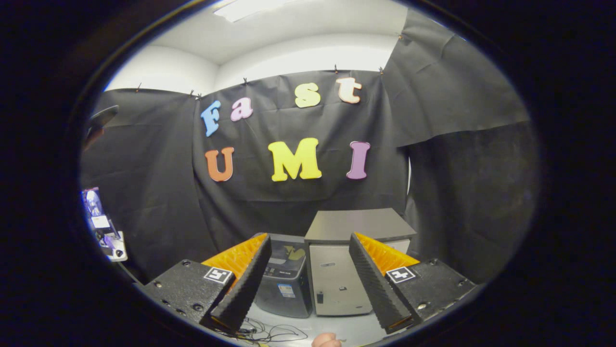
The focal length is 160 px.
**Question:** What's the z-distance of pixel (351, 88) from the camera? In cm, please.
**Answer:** 83.2

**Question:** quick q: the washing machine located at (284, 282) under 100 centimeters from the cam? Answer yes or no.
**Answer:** yes

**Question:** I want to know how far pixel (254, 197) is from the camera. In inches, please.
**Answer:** 36.6

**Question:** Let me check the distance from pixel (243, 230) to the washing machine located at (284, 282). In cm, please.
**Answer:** 58.8

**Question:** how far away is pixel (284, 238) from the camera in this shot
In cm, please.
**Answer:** 79.5

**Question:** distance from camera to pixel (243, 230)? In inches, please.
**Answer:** 37.1

